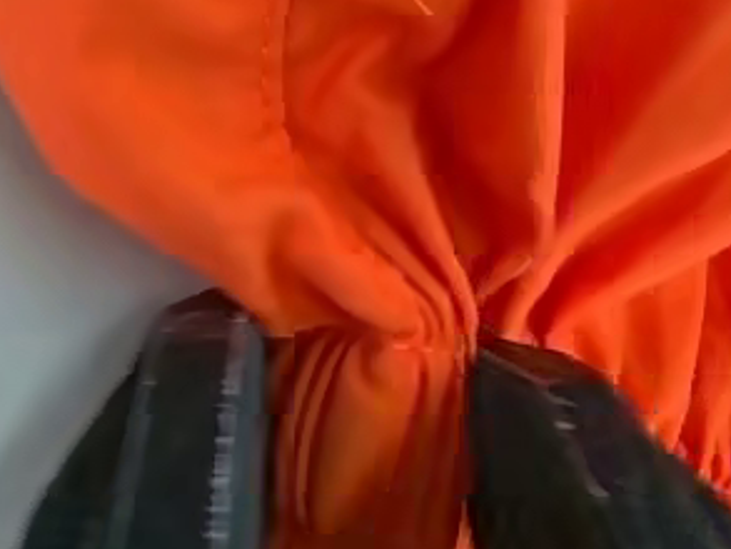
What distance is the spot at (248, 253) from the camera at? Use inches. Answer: about 3.4 inches
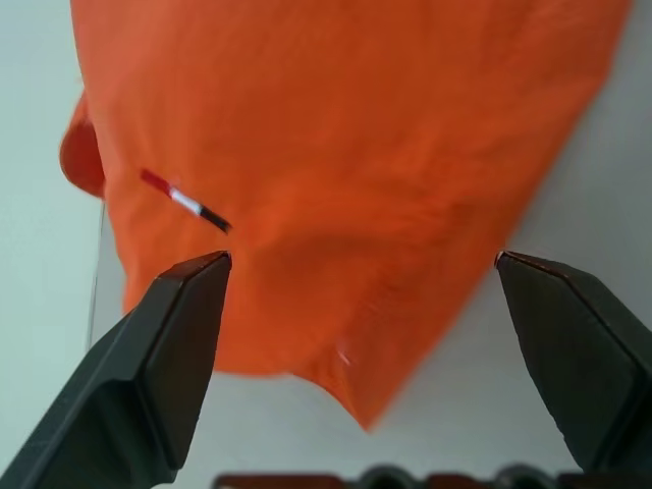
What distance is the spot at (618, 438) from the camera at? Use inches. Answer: about 2.5 inches
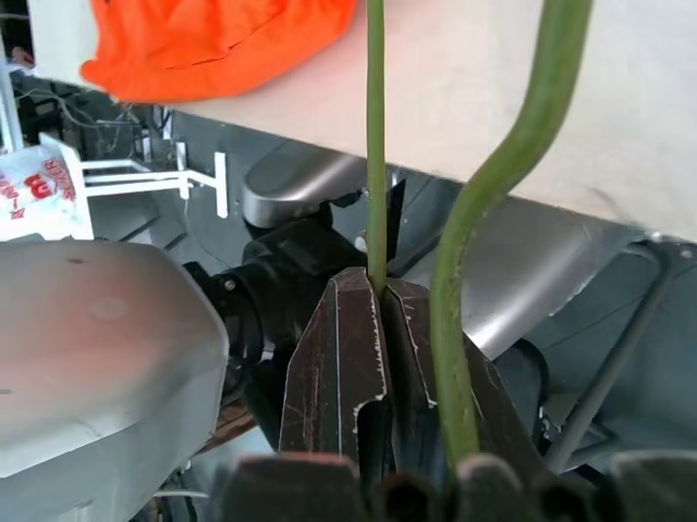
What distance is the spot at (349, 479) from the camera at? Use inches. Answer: about 1.8 inches
